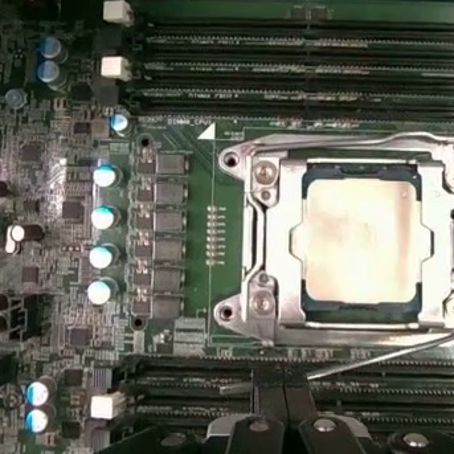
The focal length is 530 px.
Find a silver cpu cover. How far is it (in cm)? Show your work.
Location: (359, 221)
Endpoints: (356, 136), (356, 344)
Size in pixels = 344 - 136 = 208 px
Real size: about 7.4 cm
Distance = focal length * real size / size in pixels = 530 * 7.4 / 208 = 18.9 cm
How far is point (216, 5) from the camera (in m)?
0.197
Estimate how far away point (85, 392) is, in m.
0.188
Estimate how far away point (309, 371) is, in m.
0.185
